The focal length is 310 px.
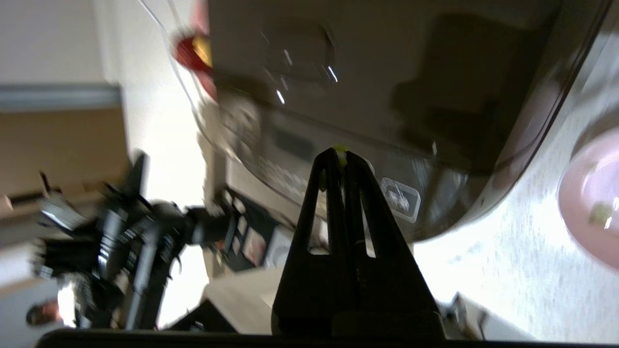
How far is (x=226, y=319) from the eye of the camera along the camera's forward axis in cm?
28.8

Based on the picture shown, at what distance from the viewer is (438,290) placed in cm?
38.8

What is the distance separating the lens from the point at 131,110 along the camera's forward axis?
3.204 feet

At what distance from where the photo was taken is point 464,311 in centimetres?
36.7

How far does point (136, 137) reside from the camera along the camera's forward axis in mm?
998

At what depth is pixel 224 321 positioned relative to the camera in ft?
0.967

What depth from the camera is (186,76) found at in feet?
2.265

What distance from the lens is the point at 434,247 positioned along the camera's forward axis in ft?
1.248
